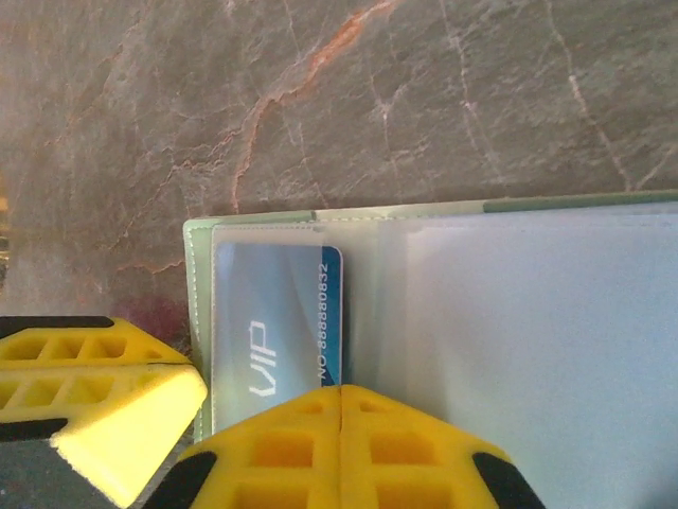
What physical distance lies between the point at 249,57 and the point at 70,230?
16.8cm

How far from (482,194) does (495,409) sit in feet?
0.141

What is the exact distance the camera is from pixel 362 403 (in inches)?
3.20

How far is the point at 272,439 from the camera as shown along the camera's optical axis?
7.1 cm

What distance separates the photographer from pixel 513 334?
0.258ft

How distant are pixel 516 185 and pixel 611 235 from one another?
0.019 meters

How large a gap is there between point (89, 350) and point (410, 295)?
10.5 centimetres

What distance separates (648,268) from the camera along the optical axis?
6.4 centimetres

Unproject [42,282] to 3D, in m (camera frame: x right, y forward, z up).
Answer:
(-0.194, 0.265, -0.020)

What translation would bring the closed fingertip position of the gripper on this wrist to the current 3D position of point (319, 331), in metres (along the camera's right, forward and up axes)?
(-0.006, 0.007, 0.016)

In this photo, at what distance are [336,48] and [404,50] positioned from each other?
0.071 ft

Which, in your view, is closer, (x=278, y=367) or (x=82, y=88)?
(x=278, y=367)

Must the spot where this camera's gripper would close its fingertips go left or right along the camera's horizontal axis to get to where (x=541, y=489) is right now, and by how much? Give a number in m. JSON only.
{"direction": "right", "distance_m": 0.036}

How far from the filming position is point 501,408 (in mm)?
80

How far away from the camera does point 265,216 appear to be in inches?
4.98

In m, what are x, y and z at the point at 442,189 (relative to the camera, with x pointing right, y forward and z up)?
(0.022, 0.090, 0.013)

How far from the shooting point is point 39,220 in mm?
268

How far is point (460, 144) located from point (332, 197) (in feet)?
0.121

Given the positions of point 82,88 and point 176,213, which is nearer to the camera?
point 176,213

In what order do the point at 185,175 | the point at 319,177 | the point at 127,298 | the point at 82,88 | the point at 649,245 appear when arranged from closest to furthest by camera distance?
the point at 649,245
the point at 319,177
the point at 185,175
the point at 127,298
the point at 82,88

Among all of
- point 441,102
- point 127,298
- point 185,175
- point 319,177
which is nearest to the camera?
point 441,102

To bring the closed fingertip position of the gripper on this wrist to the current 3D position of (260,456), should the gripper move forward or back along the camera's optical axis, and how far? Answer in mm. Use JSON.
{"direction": "back", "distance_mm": 24}

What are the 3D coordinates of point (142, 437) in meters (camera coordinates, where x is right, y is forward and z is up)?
(-0.058, 0.118, -0.054)

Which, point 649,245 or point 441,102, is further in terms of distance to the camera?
point 441,102

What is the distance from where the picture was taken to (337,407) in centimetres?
7.9

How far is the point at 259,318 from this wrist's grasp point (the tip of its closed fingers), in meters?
0.037

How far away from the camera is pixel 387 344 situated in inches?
3.73
